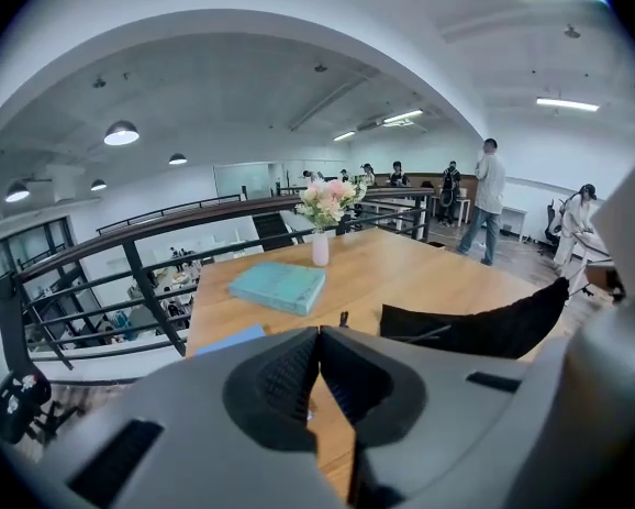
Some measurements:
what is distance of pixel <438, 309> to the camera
The camera is 0.35 meters from pixel <438, 309>.
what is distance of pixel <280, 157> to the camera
The camera is 4.96 meters from pixel <280, 157>.
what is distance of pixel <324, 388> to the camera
The camera is 0.22 meters from pixel <324, 388>.
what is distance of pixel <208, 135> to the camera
The camera is 3.52 meters from pixel <208, 135>.
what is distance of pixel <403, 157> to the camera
The camera is 4.40 meters from pixel <403, 157>.
